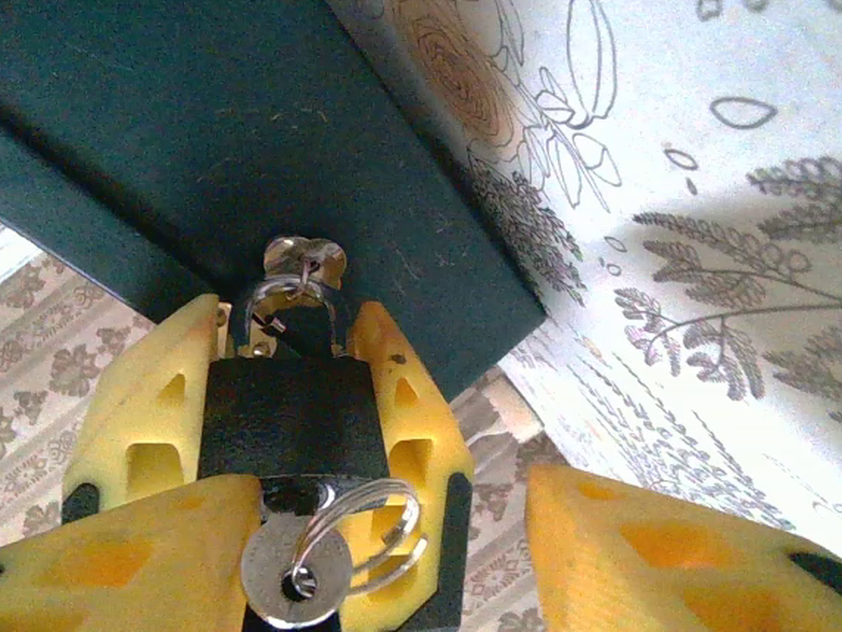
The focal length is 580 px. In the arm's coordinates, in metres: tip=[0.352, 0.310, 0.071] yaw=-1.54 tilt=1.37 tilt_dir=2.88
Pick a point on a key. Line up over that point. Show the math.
Key: pixel (293, 570)
Where the gripper would land: (389, 497)
Gap right in the picture ≈ 0.000 m
Gap up in the picture ≈ 0.004 m
Picture right, in the arm's axes = (cos(yaw), sin(yaw)) = (cos(-1.54), sin(-1.54)) = (0.031, -1.000)
Picture up, in the arm's axes = (-sin(yaw), cos(yaw)) = (1.000, 0.031)
Move = gap right × picture right + gap up × picture up = 0.000 × (0.031, -1.000) + 0.004 × (1.000, 0.031) = (0.004, 0.000) m
New position = tip + move = (0.352, 0.310) + (0.004, 0.000) = (0.356, 0.310) m
Length of the move = √(0.004² + 0.000²) = 0.004 m
Already lined up (within 0.02 m)? 0.004 < 0.02, so yes
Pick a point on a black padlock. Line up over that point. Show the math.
Black padlock: pixel (293, 411)
Where the gripper would land: (389, 497)
Gap right in the picture ≈ -0.018 m
Gap up in the picture ≈ -0.009 m, after correcting for the viewing angle (in raw pixels, the point is above the landing spot)
Picture right, in the arm's axes = (cos(yaw), sin(yaw)) = (cos(-1.54), sin(-1.54)) = (0.031, -1.000)
Picture up, in the arm's axes = (-sin(yaw), cos(yaw)) = (1.000, 0.031)
Move = gap right × picture right + gap up × picture up = -0.018 × (0.031, -1.000) + (-0.009) × (1.000, 0.031) = (-0.010, 0.018) m
New position = tip + move = (0.352, 0.310) + (-0.010, 0.018) = (0.342, 0.328) m
Length of the move = √((-0.010)² + 0.018²) = 0.021 m
Already lined up (within 0.02 m)? 0.021 ≥ 0.02, so no
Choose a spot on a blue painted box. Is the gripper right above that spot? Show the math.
Blue painted box: pixel (202, 102)
Where the gripper would land: (389, 497)
Gap right in the picture ≈ -0.076 m
Gap up in the picture ≈ -0.023 m, after correcting for the viewing angle (in raw pixels, the point is above the landing spot)
Picture right, in the arm's axes = (cos(yaw), sin(yaw)) = (cos(-1.54), sin(-1.54)) = (0.031, -1.000)
Picture up, in the arm's axes = (-sin(yaw), cos(yaw)) = (1.000, 0.031)
Move = gap right × picture right + gap up × picture up = -0.076 × (0.031, -1.000) + (-0.023) × (1.000, 0.031) = (-0.025, 0.075) m
New position = tip + move = (0.352, 0.310) + (-0.025, 0.075) = (0.327, 0.385) m
Length of the move = √((-0.025)² + 0.075²) = 0.079 m
Lined up (within 0.02 m)? 0.079 ≥ 0.02, so no
